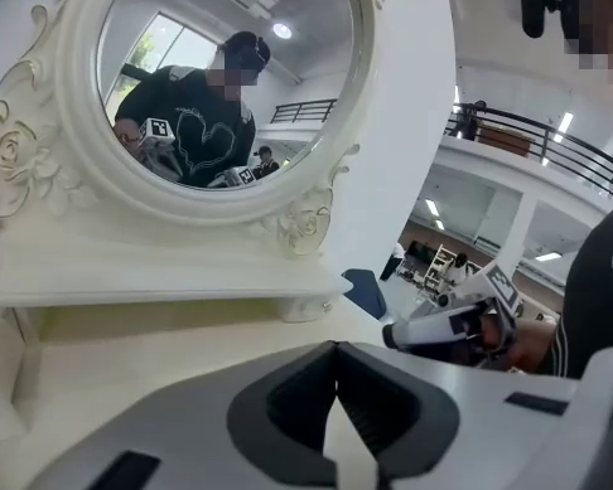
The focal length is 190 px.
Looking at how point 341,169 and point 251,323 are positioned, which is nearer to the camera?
point 251,323

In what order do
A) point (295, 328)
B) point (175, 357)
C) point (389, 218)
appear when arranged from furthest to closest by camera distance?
point (389, 218)
point (295, 328)
point (175, 357)

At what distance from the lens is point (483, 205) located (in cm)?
293.2

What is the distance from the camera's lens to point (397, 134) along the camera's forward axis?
1.768ft

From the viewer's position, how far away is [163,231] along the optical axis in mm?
256

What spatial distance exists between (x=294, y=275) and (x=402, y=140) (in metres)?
0.602

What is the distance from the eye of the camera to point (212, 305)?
331 millimetres

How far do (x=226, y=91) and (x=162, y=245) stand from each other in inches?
10.32

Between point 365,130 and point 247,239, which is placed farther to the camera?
point 365,130

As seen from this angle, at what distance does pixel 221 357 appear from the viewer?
0.236 meters

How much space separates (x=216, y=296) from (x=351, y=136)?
412 millimetres

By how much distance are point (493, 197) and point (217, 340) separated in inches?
178.65

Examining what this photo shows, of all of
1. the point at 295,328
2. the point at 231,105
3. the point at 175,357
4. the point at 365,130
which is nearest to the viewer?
the point at 175,357

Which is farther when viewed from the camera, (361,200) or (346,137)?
(361,200)

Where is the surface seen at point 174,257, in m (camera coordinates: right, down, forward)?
(-0.200, 0.018, 0.264)

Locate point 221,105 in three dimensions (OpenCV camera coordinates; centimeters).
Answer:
(-14.2, -22.5, 26.1)

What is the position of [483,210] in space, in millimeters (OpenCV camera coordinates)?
(3706, -764, 3003)

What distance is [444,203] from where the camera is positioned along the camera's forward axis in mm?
3527

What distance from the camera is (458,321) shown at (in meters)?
0.142

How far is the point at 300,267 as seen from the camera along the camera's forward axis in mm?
445

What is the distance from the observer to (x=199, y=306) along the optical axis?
1.026 feet

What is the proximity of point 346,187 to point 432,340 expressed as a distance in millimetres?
419

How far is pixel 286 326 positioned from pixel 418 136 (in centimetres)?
84.6
